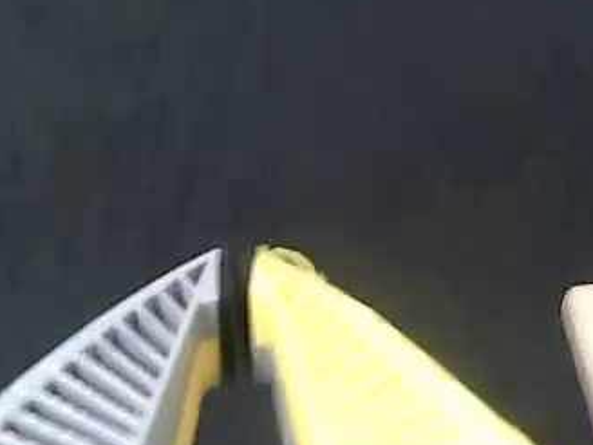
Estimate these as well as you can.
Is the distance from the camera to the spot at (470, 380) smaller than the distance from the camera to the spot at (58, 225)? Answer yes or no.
Yes.
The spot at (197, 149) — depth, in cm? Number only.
29.4
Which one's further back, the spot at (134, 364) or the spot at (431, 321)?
spot at (431, 321)
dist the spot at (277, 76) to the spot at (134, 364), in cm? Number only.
22.6
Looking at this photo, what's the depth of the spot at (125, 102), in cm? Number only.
31.3
